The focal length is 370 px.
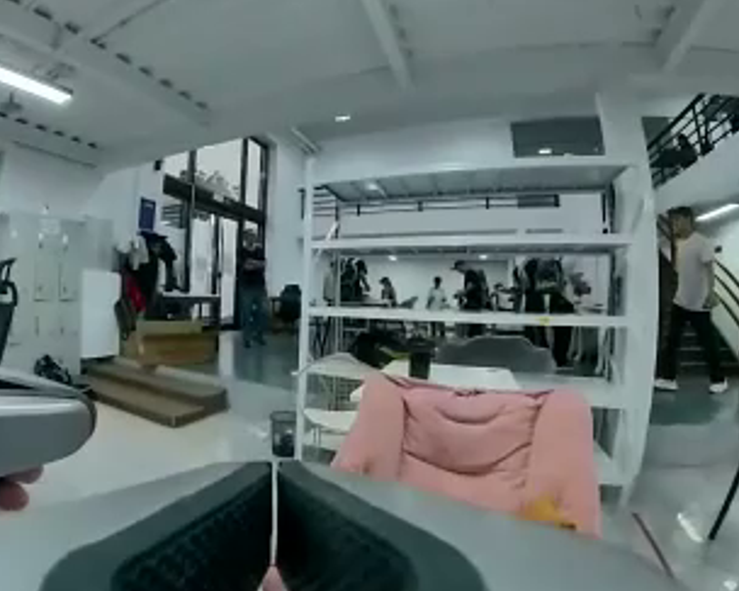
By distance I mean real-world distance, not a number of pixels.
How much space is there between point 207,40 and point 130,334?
3410 mm

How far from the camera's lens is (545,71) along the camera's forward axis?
249.6cm

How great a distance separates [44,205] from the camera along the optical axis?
3087 millimetres

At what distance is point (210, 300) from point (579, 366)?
4.786m

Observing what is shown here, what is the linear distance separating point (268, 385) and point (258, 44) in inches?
118.93

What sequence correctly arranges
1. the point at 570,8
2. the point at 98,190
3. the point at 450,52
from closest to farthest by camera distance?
the point at 570,8
the point at 450,52
the point at 98,190

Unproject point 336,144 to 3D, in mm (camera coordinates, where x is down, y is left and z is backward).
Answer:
(-2300, 439, -5388)

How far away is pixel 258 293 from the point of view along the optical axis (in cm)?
508.1

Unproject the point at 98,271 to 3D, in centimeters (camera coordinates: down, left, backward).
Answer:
(-27.9, 319.3, -361.0)

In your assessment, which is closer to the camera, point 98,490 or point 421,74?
point 98,490

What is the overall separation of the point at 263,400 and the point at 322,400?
834mm

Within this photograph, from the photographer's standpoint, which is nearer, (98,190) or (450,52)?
(450,52)

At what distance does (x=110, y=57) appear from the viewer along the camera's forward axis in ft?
6.718

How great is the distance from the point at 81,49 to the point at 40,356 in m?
3.085

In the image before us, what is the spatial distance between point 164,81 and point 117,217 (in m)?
2.326

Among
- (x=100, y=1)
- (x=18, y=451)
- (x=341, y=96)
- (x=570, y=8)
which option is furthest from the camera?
(x=341, y=96)

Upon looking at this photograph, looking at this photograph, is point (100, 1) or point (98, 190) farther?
point (98, 190)

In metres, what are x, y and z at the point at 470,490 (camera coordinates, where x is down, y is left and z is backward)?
(0.540, -0.299, -0.995)

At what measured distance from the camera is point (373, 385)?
1158 millimetres

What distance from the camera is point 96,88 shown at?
8.057 feet

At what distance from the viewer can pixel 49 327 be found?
299.8cm

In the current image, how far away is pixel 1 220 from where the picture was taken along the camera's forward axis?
254.7 cm

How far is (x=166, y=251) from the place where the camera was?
4653 millimetres
